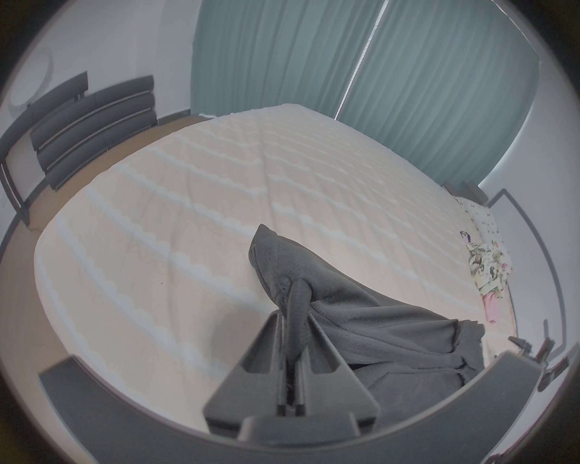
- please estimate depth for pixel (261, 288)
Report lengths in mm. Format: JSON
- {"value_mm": 165}
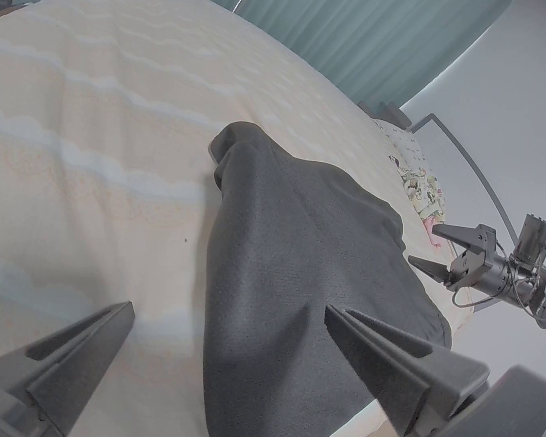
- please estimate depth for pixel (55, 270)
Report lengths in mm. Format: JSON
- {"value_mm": 52}
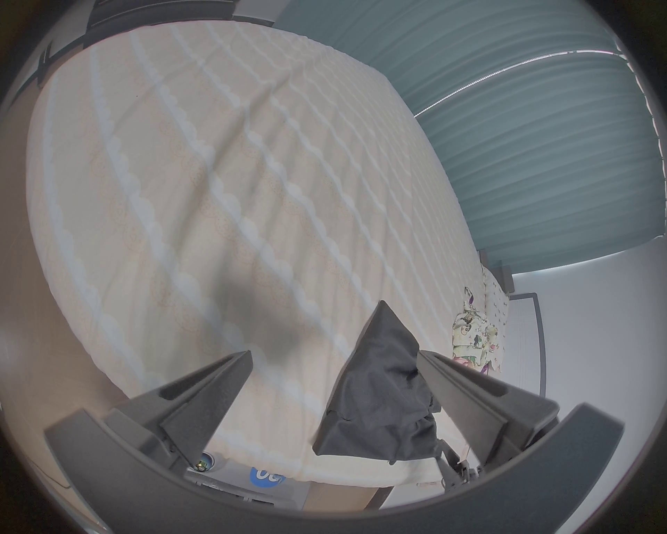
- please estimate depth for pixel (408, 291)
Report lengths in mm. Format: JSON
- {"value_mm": 332}
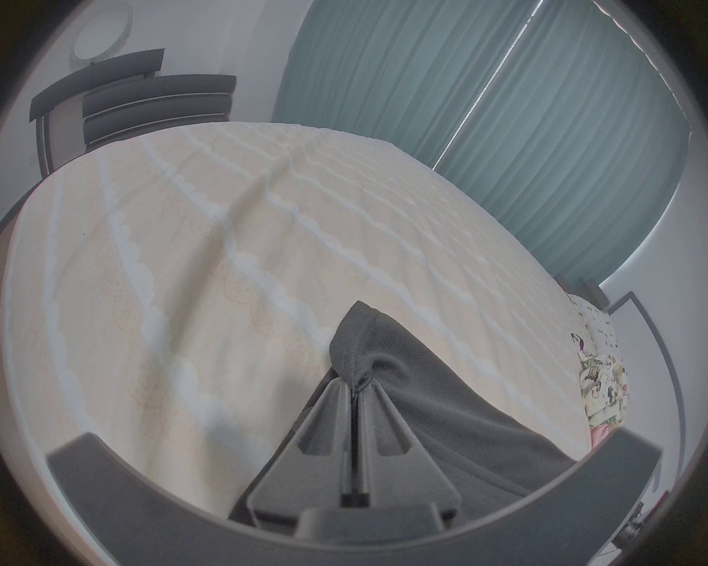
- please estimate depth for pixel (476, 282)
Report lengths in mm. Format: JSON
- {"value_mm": 253}
